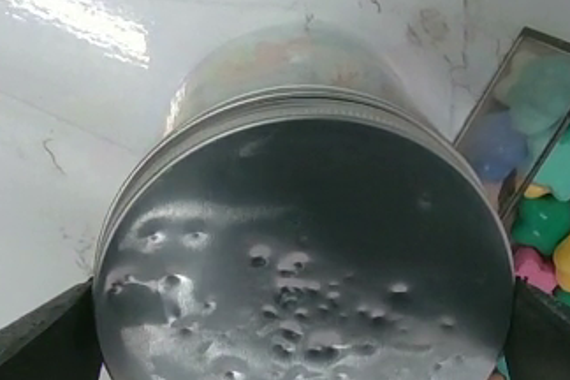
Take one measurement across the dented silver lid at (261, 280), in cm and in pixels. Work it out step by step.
Actual size: about 7.9 cm
Edge pixels: (94, 280), (512, 280)
Size in the image = 512 - 94 = 418 px
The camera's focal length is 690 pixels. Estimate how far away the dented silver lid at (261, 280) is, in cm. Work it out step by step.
Depth = focal length * actual size / size in the image = 690 * 7.9 / 418 = 13.0 cm
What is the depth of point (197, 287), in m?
0.127
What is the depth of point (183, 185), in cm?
12.1
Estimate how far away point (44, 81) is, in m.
0.217
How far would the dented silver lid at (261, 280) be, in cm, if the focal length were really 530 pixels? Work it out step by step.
Depth = focal length * actual size / size in the image = 530 * 7.9 / 418 = 10.0 cm
